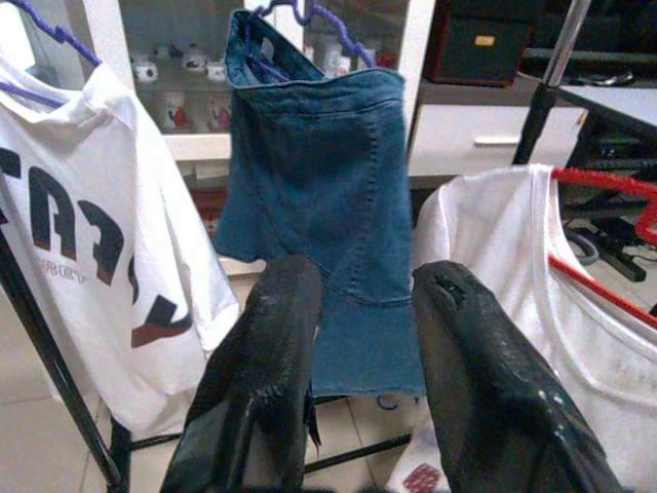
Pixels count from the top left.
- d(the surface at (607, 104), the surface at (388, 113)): 55.5 cm
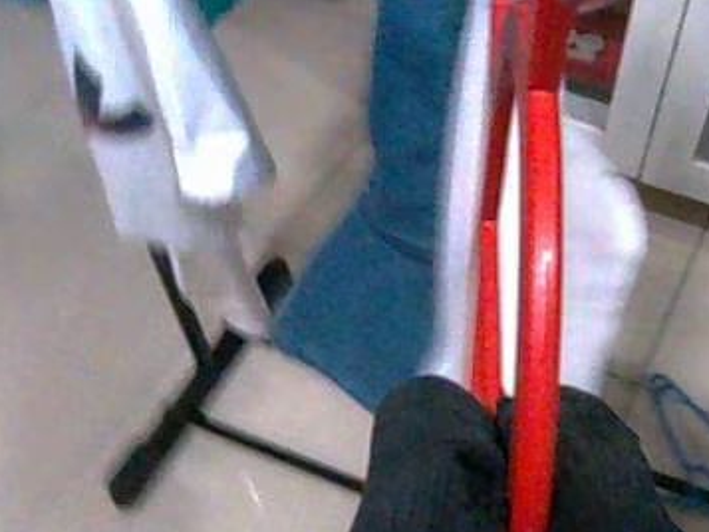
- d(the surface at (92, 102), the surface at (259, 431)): 56.4 cm
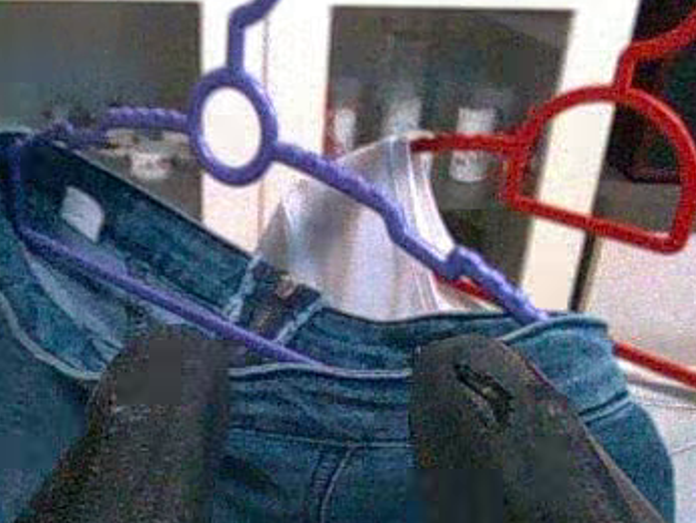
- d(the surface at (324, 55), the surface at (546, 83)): 23.7 cm
